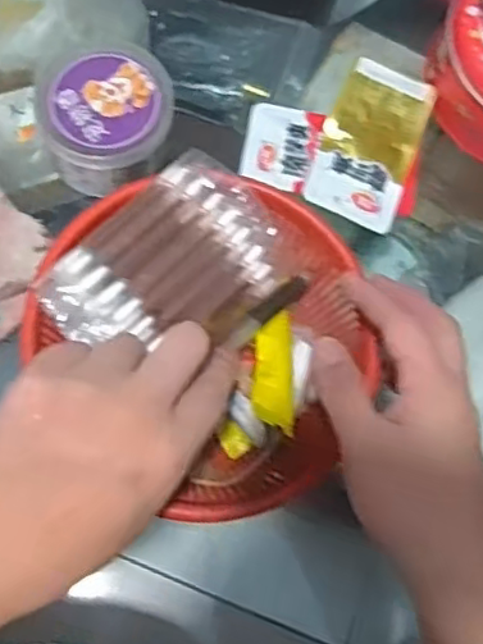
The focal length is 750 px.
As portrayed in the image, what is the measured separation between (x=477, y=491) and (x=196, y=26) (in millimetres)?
519

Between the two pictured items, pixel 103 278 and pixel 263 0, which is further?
pixel 263 0

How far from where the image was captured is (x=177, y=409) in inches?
12.13

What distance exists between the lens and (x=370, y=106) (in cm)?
48.3

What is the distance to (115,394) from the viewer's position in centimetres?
29.0

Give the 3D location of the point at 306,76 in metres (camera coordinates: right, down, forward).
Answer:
(0.059, -0.225, 0.682)

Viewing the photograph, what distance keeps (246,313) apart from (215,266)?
37mm

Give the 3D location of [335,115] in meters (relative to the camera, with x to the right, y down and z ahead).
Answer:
(0.059, -0.133, 0.482)

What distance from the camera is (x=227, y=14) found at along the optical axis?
2.297 feet

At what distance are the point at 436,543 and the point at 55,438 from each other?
15.6 cm

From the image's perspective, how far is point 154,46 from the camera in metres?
0.659

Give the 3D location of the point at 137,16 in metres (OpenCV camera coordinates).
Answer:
(-0.083, -0.245, 0.584)

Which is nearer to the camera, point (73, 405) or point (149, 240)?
point (73, 405)

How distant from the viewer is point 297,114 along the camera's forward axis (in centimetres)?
48.5

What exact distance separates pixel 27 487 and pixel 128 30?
0.416m

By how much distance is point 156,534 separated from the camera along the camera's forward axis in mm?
873

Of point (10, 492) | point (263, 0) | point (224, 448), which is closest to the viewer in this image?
point (10, 492)

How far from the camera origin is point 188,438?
30.2cm

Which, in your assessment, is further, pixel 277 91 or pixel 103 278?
pixel 277 91

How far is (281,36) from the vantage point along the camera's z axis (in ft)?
2.288

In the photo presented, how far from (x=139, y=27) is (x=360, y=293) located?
343 mm

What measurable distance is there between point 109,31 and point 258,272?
0.979 ft

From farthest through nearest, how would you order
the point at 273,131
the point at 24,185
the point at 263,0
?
1. the point at 263,0
2. the point at 24,185
3. the point at 273,131
